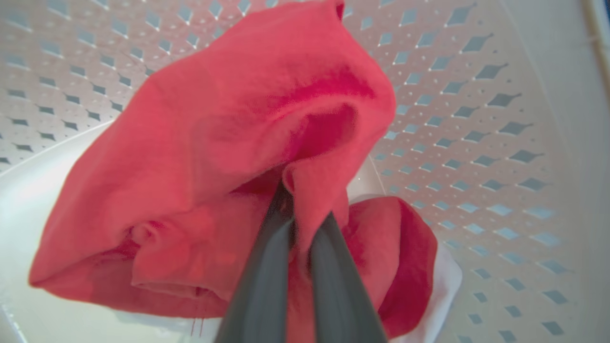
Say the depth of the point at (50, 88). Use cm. 9.0 cm.
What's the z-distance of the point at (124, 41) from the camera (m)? 0.091 m.
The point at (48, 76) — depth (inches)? 3.4 in.
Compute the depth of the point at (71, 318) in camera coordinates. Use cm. 12.4 cm.
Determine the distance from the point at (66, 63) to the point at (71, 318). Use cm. 14.1 cm.
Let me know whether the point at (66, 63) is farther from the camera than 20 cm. No.
